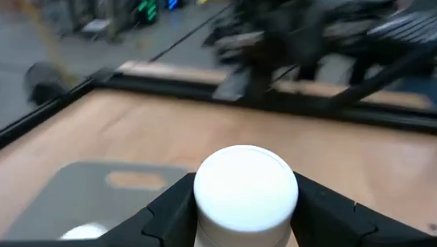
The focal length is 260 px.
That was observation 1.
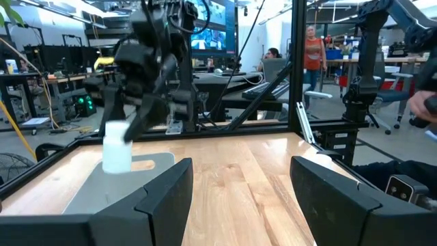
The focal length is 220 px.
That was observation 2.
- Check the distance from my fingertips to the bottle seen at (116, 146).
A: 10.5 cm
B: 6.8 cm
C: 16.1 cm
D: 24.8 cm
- D
